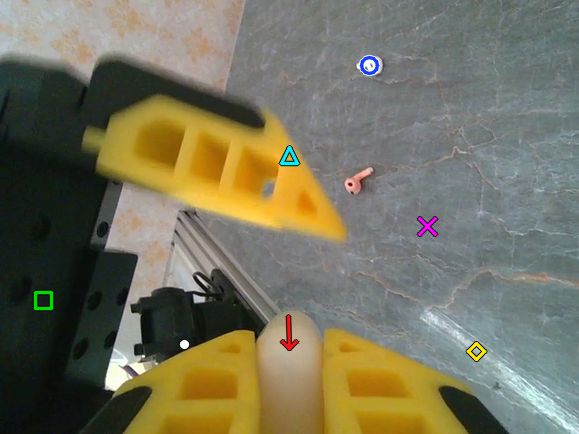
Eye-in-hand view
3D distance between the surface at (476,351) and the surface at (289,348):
23 cm
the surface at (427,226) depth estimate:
29 cm
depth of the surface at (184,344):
43 cm
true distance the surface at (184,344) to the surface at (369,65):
37 cm
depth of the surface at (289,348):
8 cm
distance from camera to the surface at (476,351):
25 cm
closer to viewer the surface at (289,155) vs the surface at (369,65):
The surface at (289,155)
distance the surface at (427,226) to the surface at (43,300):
26 cm
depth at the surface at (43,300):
10 cm
